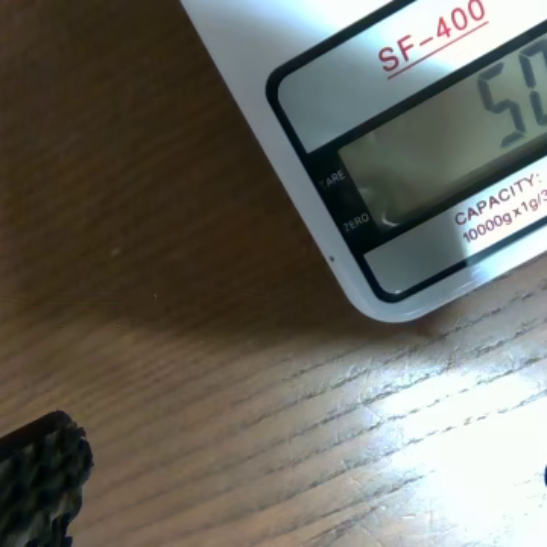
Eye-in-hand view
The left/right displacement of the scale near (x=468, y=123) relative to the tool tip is 3.2 centimeters to the right.
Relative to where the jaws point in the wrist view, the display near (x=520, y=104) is 5.9 centimeters up.
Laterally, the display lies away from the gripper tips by 4.2 centimeters to the right.
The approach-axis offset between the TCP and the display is 3.6 centimeters.
